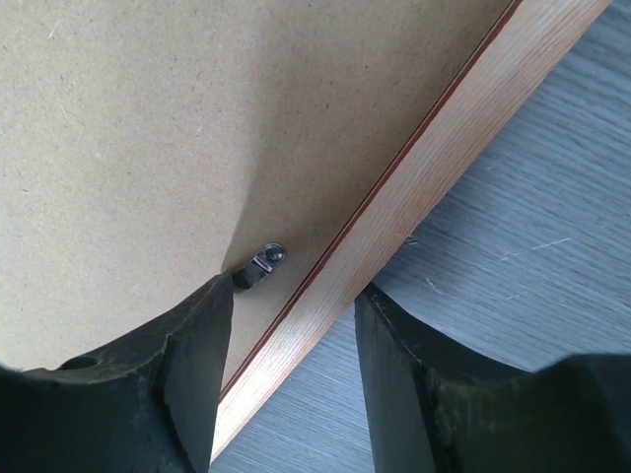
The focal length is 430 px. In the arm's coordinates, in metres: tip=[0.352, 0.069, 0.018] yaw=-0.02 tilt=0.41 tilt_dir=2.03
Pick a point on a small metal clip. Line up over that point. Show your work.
Small metal clip: at (271, 255)
Where the gripper would land: (292, 286)
Error right in the picture ≈ -0.005 m
Error up in the picture ≈ 0.015 m
Picture right, in the arm's axes = (cos(yaw), sin(yaw)) = (cos(-0.02), sin(-0.02)) = (1.000, -0.020)
Picture up, in the arm's axes = (-sin(yaw), cos(yaw)) = (0.020, 1.000)
Move = error right × picture right + error up × picture up = -0.005 × (1.000, -0.020) + 0.015 × (0.020, 1.000) = (-0.005, 0.015) m
Goal = tip + move = (0.352, 0.069) + (-0.005, 0.015) = (0.347, 0.084) m
Distance to move = √((-0.005)² + 0.015²) = 0.016 m
Lined up before moving (within 0.02 m)? 0.016 < 0.02, so yes
